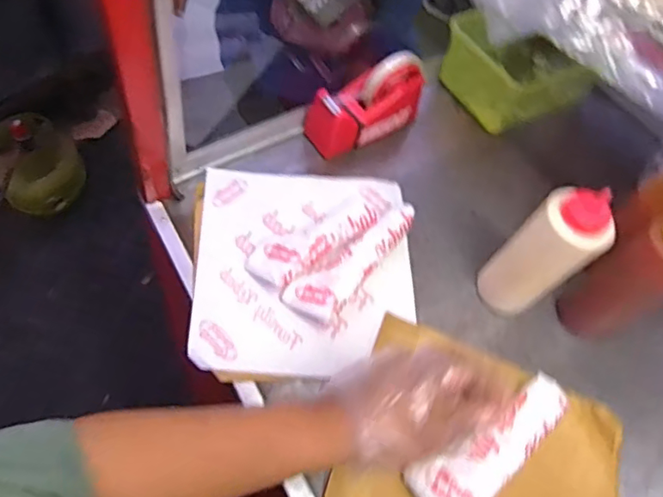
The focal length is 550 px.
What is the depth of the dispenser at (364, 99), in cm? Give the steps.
Edge pixels: (305, 136), (425, 78)
Physical size ≈ 17.8 cm
Size in the image = √((425 - 305)² + (136 - 78)²) = 133 px
Distance from the camera = focal length · physical size / size in the image = 550 · 17.8 / 133 = 73.6 cm
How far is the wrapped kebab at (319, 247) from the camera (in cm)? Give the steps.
Edge pixels: (251, 276), (391, 201)
Physical size ≈ 18.8 cm
Size in the image = √((391 - 251)² + (276 - 201)²) = 159 px
Distance from the camera = focal length · physical size / size in the image = 550 · 18.8 / 159 = 65.0 cm
